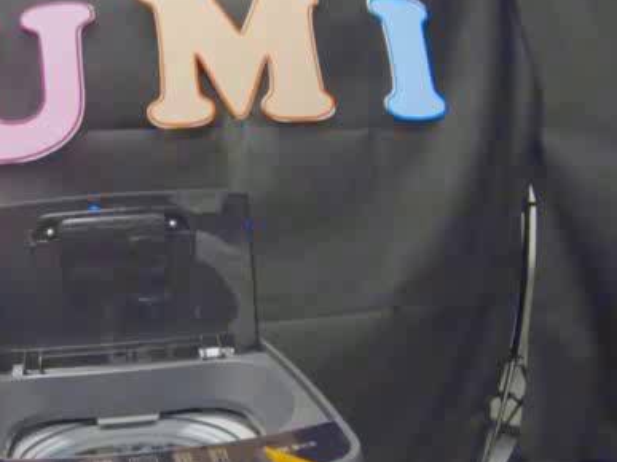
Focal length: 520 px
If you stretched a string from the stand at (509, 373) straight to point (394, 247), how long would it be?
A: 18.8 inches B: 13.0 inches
A
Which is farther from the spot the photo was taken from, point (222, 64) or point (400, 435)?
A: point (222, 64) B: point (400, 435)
B
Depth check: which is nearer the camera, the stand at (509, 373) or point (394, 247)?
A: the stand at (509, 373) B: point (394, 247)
B
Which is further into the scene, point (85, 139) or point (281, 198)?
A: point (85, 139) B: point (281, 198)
B
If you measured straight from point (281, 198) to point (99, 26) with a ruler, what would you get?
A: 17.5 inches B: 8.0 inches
A
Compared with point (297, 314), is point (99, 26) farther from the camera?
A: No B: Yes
A
